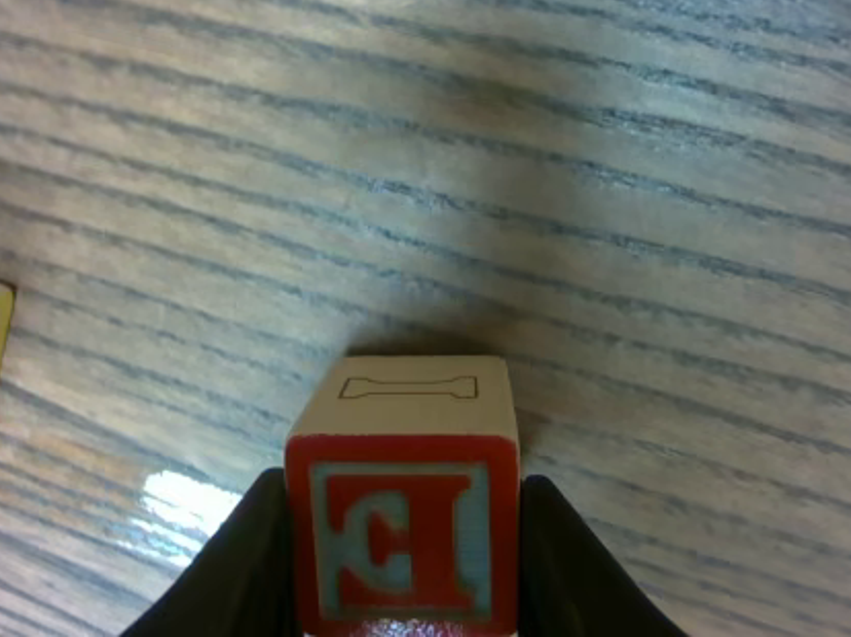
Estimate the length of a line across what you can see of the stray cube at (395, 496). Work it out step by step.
Physical span ≈ 2.8 cm
Endpoints: (288, 496), (516, 496)
Span in pixels = 516 - 288 = 228 px
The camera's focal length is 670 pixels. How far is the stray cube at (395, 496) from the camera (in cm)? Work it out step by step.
Distance = focal length · physical span / span in pixels = 670 · 2.8 / 228 = 8.2 cm
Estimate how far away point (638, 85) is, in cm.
10.4
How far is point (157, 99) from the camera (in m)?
0.11
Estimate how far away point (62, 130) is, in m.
0.12
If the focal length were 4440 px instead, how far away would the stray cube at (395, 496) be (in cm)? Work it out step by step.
Distance = focal length · physical span / span in pixels = 4440 · 2.8 / 228 = 54.5 cm
